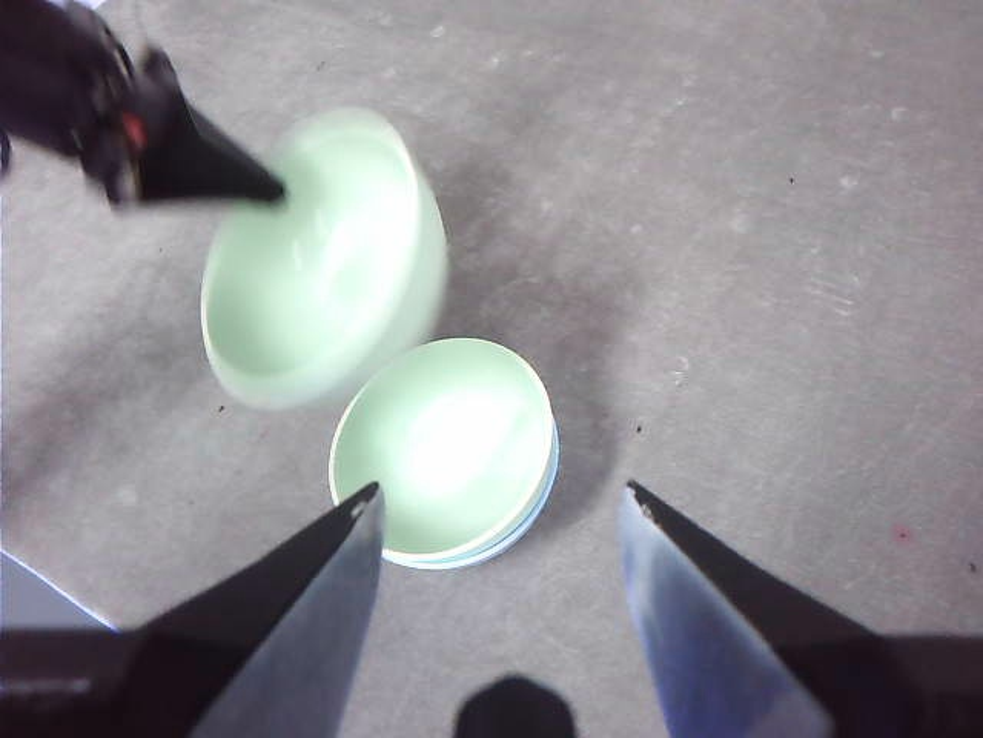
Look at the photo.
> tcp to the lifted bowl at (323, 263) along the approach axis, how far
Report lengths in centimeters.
The remaining forward travel before the fingers are even with the lifted bowl at (323, 263) is 34.2 centimeters.
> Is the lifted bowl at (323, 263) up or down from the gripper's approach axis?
In the gripper's own frame, the vertical direction toward the lifted bowl at (323, 263) is down.
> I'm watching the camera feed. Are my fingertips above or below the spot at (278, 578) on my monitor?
In the shot, the fingertips are above the spot at (278, 578).
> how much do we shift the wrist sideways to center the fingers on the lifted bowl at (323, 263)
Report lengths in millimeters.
The side offset from the fingertips to the lifted bowl at (323, 263) works out to 120 millimeters left.
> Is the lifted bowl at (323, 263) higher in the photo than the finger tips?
Yes.
